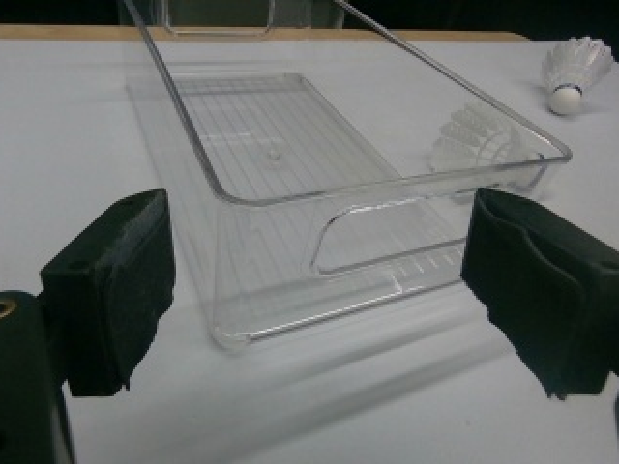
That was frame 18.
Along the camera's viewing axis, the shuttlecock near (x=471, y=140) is 9.1 inches out.
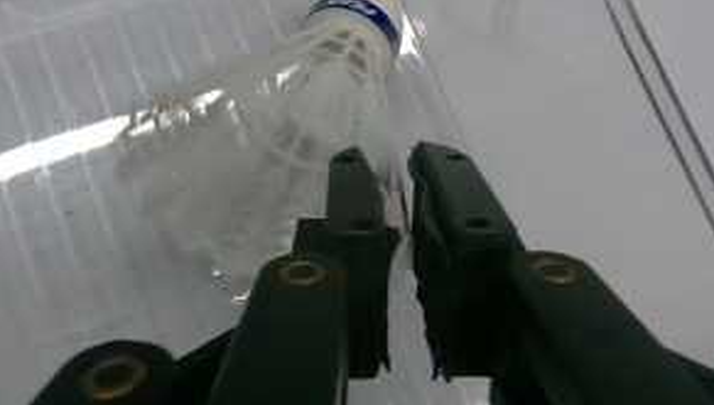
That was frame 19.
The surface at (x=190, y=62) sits 6.0 inches from the camera.
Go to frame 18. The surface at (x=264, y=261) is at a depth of 5.6 inches.
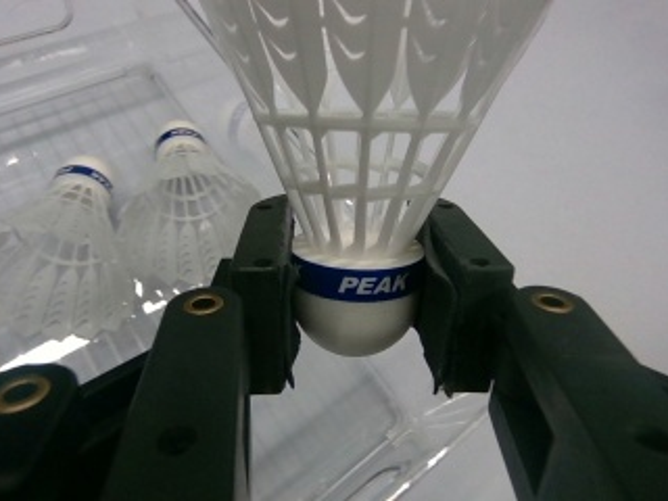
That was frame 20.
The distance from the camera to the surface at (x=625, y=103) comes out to 14.1 inches.
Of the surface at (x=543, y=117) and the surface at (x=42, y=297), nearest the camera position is the surface at (x=42, y=297).
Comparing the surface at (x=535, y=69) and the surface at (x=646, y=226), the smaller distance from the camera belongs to the surface at (x=646, y=226).
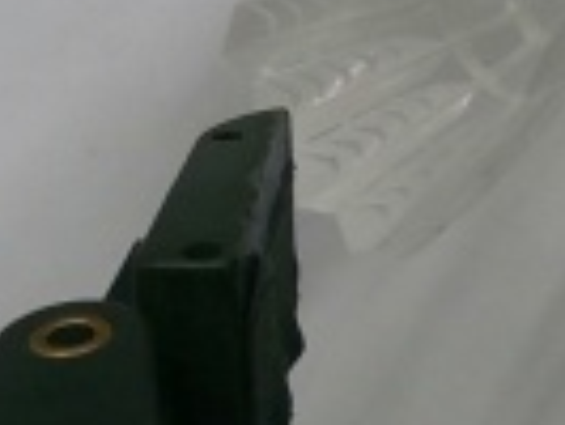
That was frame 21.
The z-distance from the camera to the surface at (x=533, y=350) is 7.3 inches.
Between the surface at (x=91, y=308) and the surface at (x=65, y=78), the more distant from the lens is the surface at (x=65, y=78).
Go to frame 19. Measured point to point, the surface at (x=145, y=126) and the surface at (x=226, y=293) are 2.0 inches apart.
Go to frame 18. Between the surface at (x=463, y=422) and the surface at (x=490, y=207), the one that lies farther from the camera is the surface at (x=463, y=422).
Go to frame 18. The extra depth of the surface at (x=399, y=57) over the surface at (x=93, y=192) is 1.6 inches.
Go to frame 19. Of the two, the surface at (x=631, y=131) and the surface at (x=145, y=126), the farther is the surface at (x=631, y=131).
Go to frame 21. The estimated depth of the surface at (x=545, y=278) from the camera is 7.6 inches.
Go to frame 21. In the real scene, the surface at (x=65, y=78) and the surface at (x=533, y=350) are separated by 4.8 inches, point to point.
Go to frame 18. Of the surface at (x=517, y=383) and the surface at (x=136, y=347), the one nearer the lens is the surface at (x=136, y=347).
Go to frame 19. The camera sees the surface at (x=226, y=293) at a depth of 5.5 inches.
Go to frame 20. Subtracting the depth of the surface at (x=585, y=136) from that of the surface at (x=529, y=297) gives -9.9 inches.
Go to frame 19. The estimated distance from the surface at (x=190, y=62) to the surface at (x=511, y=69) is 3.9 inches.
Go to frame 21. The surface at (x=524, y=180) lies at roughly 8.1 inches from the camera.
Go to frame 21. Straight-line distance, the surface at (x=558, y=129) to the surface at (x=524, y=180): 0.7 inches.
